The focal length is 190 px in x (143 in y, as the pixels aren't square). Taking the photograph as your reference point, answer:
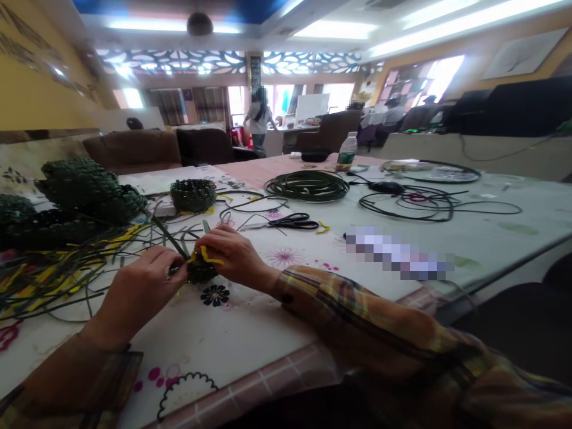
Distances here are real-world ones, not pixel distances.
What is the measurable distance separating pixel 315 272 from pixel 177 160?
1734 mm

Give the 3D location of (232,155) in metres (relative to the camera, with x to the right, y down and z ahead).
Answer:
(-0.530, -0.786, 1.803)

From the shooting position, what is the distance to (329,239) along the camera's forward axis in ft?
1.59

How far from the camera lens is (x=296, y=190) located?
69.4cm

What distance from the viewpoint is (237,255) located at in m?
0.24

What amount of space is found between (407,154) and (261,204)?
218.8 cm

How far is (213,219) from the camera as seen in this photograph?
0.53 meters

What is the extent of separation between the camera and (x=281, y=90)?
5923 mm

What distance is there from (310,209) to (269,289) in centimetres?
42.8

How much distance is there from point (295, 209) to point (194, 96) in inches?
220.74

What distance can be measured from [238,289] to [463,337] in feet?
0.88

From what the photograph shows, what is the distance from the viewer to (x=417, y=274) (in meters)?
0.43

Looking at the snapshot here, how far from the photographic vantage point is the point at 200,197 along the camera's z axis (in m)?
0.52

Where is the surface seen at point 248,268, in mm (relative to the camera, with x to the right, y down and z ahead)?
(-49, 95, 239)

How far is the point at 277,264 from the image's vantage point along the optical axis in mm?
388

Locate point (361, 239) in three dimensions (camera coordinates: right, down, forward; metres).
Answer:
(0.153, 0.074, 0.464)

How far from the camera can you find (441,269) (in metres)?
0.43
